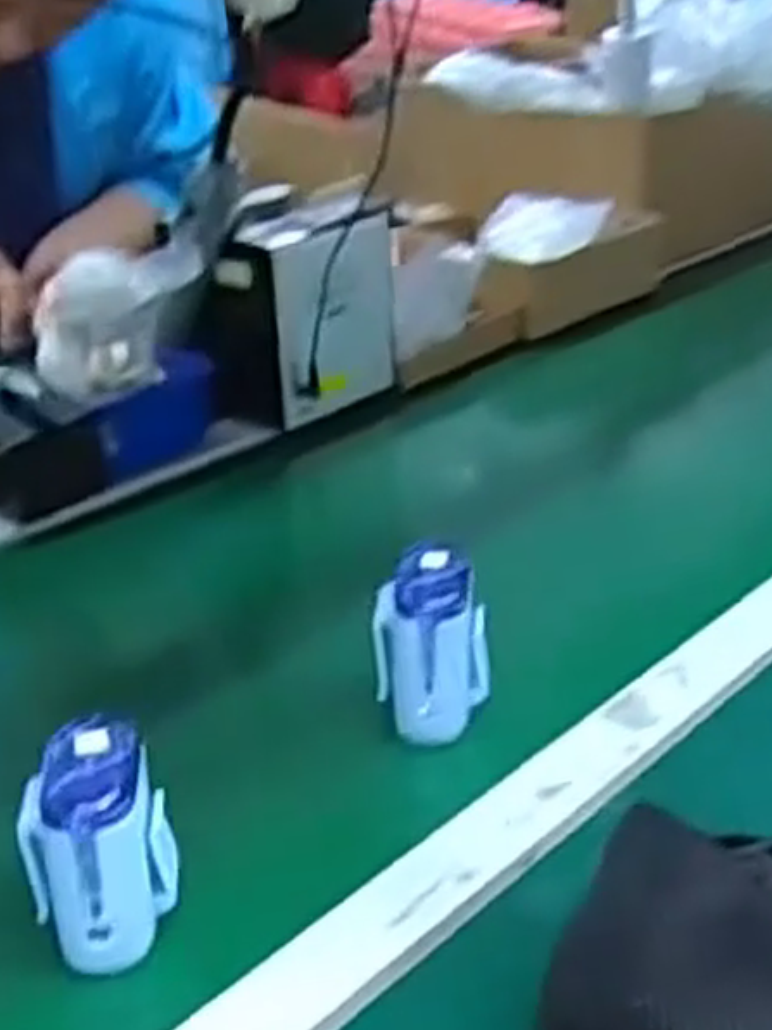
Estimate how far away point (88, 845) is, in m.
0.52
